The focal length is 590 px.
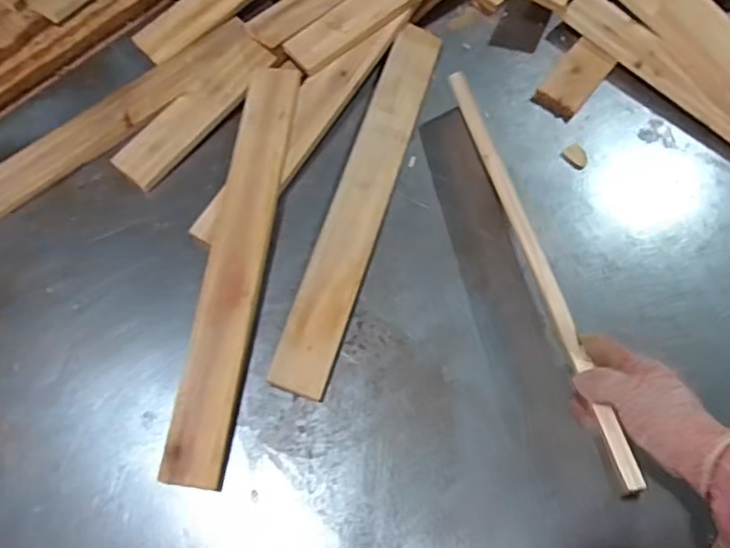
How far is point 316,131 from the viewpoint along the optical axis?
0.702m

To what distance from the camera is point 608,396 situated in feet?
1.660

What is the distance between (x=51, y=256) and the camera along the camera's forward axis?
646mm

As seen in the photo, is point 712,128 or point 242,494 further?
point 712,128

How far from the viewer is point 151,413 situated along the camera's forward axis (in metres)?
0.611

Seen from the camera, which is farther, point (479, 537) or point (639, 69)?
point (639, 69)

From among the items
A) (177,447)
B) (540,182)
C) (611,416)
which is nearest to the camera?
(611,416)

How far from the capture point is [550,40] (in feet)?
2.610

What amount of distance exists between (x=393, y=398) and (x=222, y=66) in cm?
45.6

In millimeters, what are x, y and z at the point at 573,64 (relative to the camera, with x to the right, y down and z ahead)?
(270, -271, 761)

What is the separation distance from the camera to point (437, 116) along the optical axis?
0.746 meters

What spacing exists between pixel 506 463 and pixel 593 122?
43.4 cm

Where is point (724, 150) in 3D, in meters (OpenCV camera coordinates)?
(0.441, -0.151, 0.719)

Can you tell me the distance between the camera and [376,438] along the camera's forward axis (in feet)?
1.956

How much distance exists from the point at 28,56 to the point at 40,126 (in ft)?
0.319

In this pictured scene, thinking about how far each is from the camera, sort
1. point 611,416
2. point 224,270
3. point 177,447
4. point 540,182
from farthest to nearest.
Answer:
1. point 540,182
2. point 224,270
3. point 177,447
4. point 611,416

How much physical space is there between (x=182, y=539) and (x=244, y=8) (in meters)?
0.635

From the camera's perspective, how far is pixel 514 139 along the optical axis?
72.9 cm

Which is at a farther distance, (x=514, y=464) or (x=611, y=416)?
(x=514, y=464)

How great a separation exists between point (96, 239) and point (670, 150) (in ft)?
2.255

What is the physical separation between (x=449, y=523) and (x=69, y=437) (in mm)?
387

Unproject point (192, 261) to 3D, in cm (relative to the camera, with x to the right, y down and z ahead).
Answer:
(-19.6, -1.5, 67.0)

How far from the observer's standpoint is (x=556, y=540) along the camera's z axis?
1.807 ft
